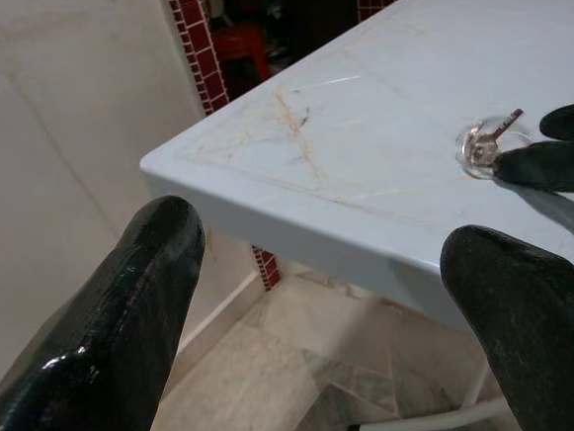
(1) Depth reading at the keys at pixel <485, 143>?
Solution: approx. 28.2cm
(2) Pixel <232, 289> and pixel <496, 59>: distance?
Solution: approx. 83.3cm
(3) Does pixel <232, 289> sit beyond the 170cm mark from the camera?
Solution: nope
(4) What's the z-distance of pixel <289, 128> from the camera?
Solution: approx. 36.9cm
